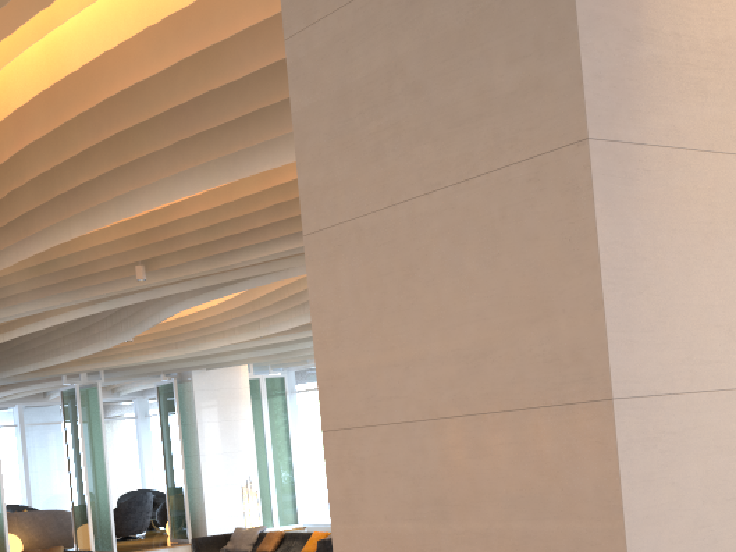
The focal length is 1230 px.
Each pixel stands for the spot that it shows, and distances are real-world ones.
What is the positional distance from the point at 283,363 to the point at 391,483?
21.8m

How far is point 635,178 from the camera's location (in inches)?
121

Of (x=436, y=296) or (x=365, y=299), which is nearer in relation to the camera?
(x=436, y=296)

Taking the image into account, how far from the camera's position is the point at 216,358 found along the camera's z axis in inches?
877

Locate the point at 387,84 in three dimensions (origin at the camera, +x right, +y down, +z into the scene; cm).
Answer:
(6, -54, 364)

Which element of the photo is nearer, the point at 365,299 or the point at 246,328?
the point at 365,299

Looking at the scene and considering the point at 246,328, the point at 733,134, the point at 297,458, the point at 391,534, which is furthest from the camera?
the point at 297,458

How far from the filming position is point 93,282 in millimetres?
12074

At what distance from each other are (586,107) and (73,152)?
17.6 feet

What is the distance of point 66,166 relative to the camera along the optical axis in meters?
8.36

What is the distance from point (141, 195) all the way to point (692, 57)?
5675 mm

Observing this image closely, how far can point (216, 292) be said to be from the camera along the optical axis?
13.3 meters

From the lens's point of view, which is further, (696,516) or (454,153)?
(454,153)

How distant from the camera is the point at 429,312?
137 inches

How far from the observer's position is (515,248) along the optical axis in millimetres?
3194

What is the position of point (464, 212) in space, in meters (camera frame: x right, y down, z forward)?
(0.26, -0.17, 3.36)

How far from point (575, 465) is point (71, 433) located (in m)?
21.1

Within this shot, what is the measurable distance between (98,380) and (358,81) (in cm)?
2020

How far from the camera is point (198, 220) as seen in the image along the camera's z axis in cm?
1060

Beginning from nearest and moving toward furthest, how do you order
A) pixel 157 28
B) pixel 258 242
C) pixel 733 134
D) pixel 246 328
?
pixel 733 134
pixel 157 28
pixel 258 242
pixel 246 328

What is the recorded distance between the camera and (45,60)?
23.0 ft

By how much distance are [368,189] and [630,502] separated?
129cm

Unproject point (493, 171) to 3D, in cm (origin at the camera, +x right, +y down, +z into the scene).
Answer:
(33, -27, 327)
